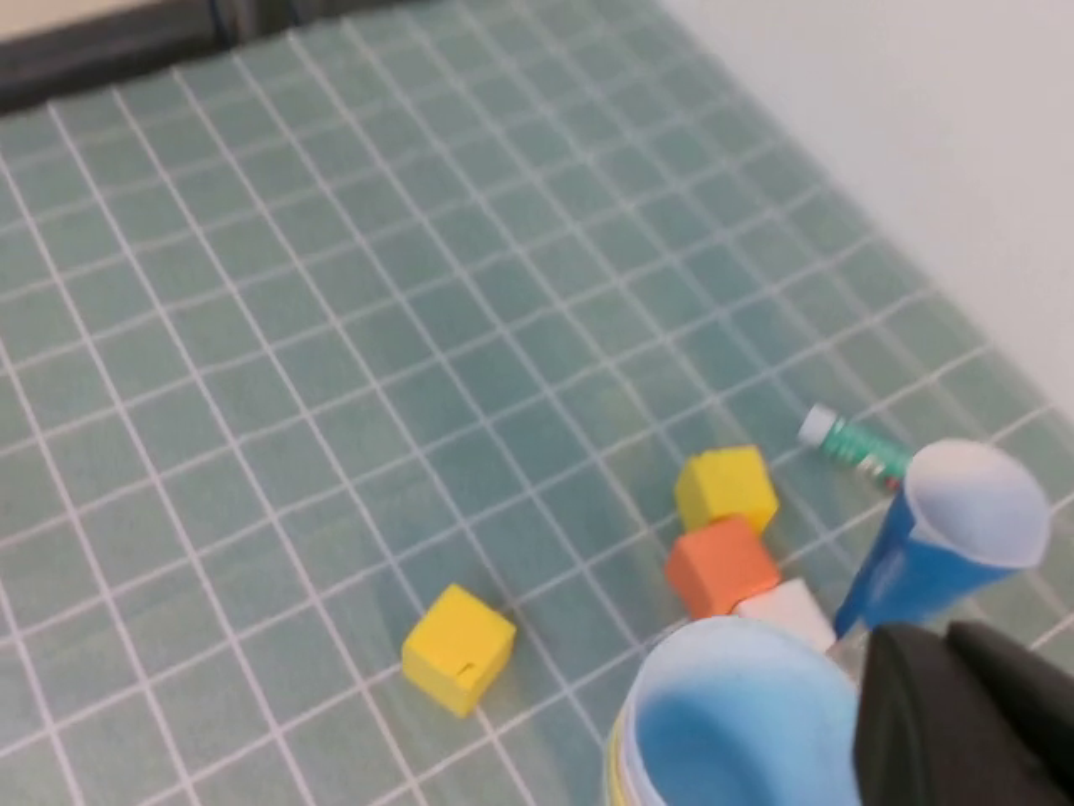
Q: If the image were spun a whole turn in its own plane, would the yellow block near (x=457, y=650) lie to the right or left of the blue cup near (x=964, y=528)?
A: left
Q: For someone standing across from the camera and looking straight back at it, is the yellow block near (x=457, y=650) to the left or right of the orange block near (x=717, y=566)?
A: right
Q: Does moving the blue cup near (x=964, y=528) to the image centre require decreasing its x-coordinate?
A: yes
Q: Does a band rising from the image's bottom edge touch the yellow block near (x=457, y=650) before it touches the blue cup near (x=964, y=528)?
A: yes
